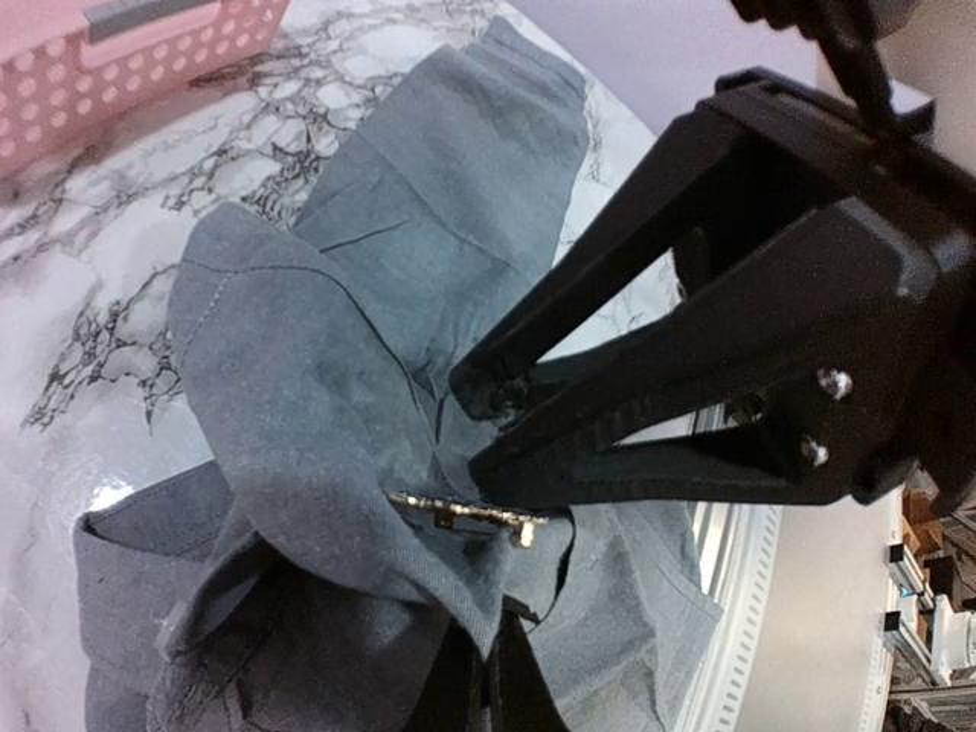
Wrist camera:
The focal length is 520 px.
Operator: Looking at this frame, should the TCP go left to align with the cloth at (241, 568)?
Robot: yes
